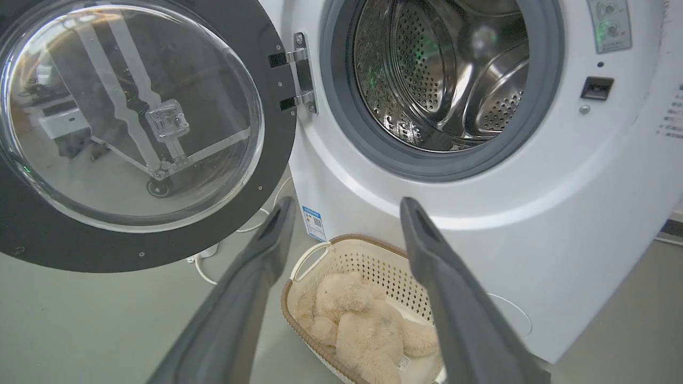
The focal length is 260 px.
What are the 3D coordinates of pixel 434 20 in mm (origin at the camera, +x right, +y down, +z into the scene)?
(222, -393, 607)

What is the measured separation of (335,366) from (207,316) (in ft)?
1.275

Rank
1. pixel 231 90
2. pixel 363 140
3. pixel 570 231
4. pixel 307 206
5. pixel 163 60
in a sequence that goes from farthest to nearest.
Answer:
pixel 307 206
pixel 363 140
pixel 231 90
pixel 163 60
pixel 570 231

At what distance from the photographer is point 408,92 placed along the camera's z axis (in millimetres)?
723

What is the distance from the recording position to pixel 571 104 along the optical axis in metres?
0.266

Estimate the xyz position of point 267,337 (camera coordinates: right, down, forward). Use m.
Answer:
(-0.158, 0.325, 0.565)

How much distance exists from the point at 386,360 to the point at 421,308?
14.7 cm

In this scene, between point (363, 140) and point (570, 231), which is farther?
point (363, 140)

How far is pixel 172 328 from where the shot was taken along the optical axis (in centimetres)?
62.0

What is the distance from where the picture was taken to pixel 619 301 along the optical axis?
0.529 m

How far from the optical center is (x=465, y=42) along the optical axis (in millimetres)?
618

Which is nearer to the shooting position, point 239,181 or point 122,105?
point 122,105

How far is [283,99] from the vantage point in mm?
470

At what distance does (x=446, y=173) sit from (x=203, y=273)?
0.706 m

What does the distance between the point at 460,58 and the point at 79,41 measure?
2.342 feet

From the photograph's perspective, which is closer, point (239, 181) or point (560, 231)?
point (560, 231)

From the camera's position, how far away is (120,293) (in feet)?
2.397

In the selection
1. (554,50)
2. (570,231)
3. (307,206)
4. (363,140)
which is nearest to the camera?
(554,50)

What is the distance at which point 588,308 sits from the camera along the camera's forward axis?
0.340 m

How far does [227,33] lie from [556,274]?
58.1 centimetres

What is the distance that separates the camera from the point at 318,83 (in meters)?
0.479

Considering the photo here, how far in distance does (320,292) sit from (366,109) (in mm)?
376

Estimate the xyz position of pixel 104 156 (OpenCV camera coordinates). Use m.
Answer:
(-0.329, -0.044, 0.358)
